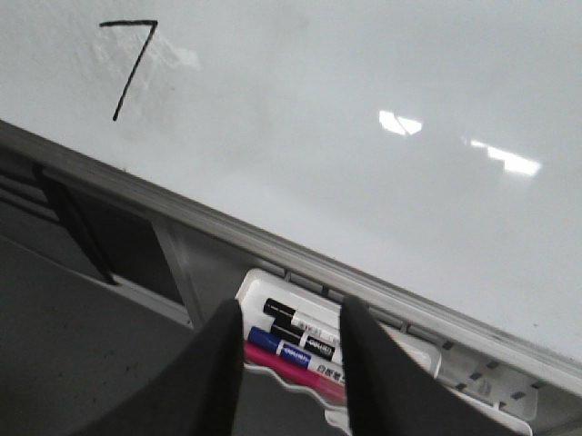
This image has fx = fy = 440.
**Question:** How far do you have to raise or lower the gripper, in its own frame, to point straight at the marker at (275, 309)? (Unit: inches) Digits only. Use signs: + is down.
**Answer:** 7.0

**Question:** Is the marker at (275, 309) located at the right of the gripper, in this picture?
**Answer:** no

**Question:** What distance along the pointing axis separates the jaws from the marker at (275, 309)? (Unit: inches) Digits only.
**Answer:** 11.0

